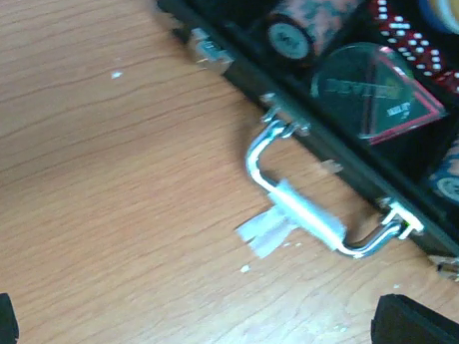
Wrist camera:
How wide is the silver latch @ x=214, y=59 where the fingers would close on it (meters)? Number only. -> 0.015
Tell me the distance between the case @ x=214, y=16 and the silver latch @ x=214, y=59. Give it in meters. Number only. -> 0.022
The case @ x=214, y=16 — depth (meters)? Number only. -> 0.211
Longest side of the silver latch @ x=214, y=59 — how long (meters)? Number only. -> 0.028
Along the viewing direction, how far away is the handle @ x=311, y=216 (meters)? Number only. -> 0.236
